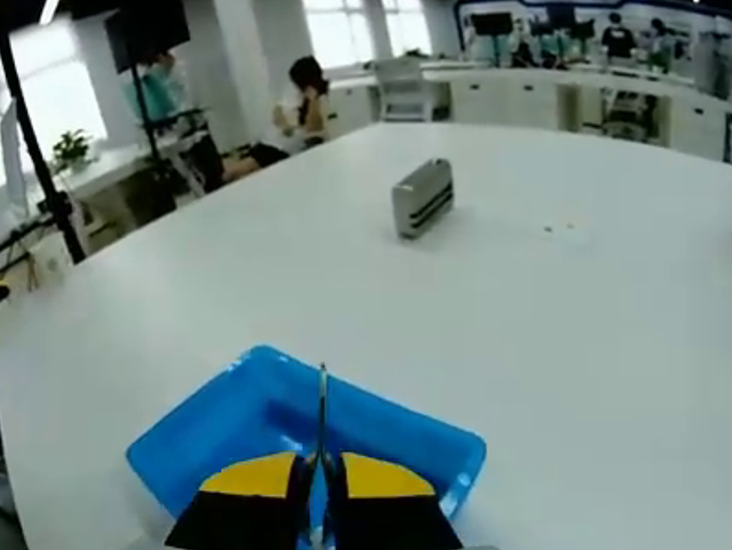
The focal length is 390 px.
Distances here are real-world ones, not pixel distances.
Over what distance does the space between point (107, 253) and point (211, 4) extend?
183.94 inches

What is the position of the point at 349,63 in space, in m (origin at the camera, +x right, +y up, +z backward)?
(-0.173, 3.231, -5.360)

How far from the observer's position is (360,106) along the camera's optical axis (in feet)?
9.944

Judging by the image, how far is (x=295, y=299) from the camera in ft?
1.292

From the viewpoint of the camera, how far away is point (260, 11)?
3160 mm

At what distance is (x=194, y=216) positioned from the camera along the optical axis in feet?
2.206

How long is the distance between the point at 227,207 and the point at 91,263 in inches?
10.97

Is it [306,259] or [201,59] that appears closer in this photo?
[306,259]

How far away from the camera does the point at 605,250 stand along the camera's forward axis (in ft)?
1.267

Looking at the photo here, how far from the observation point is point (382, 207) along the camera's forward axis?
22.33 inches

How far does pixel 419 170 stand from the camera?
48.2 cm

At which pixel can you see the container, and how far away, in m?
(257,430), 0.250 m

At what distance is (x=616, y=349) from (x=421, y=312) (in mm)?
178

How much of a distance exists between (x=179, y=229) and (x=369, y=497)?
652 mm

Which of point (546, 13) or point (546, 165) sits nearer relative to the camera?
point (546, 165)

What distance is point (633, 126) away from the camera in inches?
128.91

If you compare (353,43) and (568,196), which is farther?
(353,43)

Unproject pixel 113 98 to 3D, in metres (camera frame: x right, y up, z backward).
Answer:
(-2.646, 1.907, -3.215)

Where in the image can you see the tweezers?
(321, 430)
